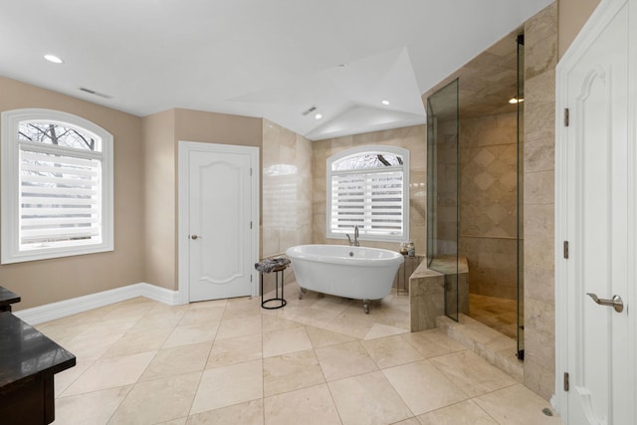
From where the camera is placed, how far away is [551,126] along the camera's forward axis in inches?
67.3

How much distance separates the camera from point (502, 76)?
2.72 m

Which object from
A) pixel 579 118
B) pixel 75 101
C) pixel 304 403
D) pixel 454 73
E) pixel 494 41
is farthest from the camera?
pixel 75 101

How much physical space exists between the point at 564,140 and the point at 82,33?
344 centimetres

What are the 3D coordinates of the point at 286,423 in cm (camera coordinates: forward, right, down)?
(162, -19, 125)

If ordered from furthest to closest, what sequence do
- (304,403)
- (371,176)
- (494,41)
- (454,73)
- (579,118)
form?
(371,176) > (454,73) > (494,41) > (304,403) > (579,118)

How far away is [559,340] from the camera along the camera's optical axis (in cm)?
165

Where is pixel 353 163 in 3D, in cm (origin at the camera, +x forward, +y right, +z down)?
(481, 62, -86)

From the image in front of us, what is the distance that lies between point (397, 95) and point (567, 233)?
250 centimetres

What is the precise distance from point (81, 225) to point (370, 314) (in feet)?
12.2

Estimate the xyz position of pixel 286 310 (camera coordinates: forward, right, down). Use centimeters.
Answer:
(343, -41, 123)

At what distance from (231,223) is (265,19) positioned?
255 cm

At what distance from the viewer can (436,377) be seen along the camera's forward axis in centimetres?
206

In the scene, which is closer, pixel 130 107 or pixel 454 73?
pixel 454 73

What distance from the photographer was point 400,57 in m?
2.54

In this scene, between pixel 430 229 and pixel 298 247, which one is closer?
pixel 430 229

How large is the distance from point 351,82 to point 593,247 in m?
2.85

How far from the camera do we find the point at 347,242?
15.7 ft

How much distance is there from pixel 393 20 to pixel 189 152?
113 inches

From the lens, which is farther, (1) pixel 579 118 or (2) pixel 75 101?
(2) pixel 75 101

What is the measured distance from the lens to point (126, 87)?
3002 mm

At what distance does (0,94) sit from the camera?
8.87 feet

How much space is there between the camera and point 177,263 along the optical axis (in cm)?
363
